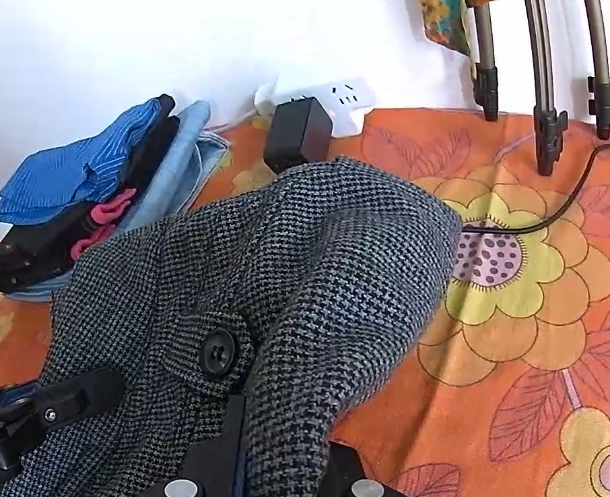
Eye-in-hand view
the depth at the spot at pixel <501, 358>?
185 mm
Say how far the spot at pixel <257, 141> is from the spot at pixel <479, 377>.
339 mm
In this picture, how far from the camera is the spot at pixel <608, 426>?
141 mm
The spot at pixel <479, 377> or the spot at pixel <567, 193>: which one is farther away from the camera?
the spot at pixel <567, 193>
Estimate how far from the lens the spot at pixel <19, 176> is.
399 mm
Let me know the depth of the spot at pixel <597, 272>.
199 mm
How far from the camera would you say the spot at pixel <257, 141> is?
437 mm
